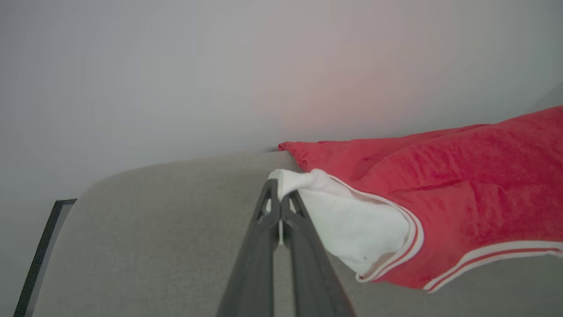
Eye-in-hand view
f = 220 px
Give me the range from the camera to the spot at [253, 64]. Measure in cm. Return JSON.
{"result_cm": 33.7}
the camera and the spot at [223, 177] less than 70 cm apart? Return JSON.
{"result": true}
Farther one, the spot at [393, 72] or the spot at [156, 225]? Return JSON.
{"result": "spot at [393, 72]"}
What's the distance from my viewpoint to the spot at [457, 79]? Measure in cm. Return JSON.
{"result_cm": 40.4}
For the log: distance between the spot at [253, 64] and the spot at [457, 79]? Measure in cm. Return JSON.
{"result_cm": 38.8}
